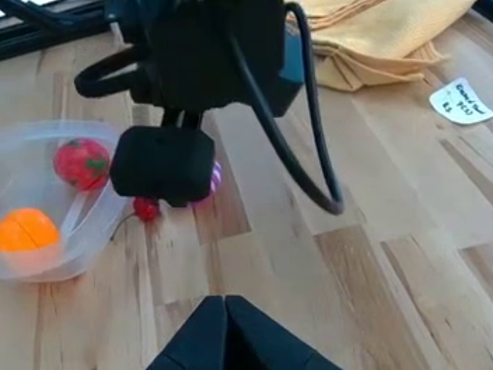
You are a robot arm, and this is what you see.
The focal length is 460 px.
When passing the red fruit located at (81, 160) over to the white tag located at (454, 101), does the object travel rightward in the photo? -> yes
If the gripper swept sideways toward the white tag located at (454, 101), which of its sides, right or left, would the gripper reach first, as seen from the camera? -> left
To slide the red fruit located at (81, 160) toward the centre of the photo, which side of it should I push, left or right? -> left
